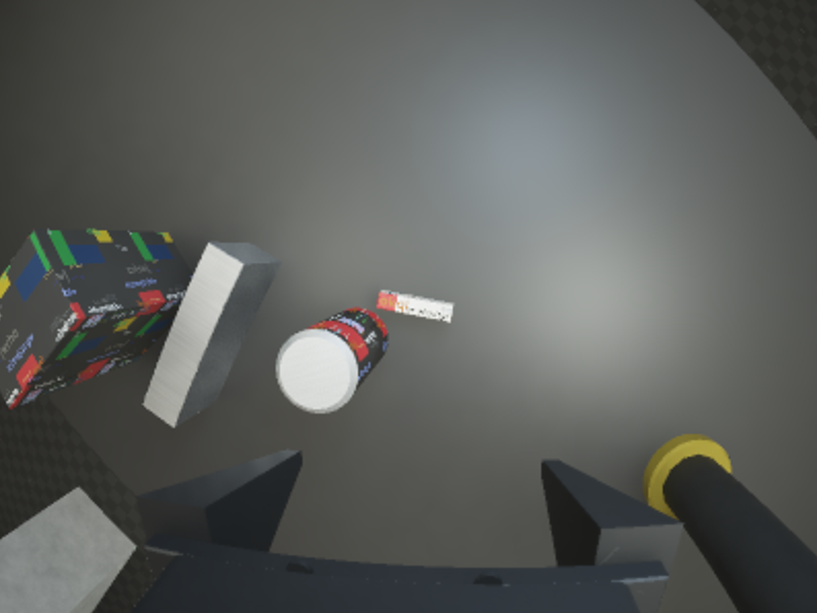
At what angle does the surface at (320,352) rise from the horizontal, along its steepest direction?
Roughly 0°.

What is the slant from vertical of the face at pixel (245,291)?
Roughly 0°.

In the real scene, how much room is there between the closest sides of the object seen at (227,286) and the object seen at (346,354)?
Roughly 6.6 centimeters.

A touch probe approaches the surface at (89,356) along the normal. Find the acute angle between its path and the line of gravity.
Roughly 90°.

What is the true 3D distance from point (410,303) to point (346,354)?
Roughly 11.4 centimeters.

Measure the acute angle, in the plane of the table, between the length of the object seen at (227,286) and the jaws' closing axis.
Roughly 61°.

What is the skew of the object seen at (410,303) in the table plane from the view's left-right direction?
Roughly 10°.

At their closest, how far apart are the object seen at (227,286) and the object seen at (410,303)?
Roughly 9.4 centimeters.

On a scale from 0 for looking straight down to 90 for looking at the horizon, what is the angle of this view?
Roughly 8°.

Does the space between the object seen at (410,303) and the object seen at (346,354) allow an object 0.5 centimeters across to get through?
Yes.

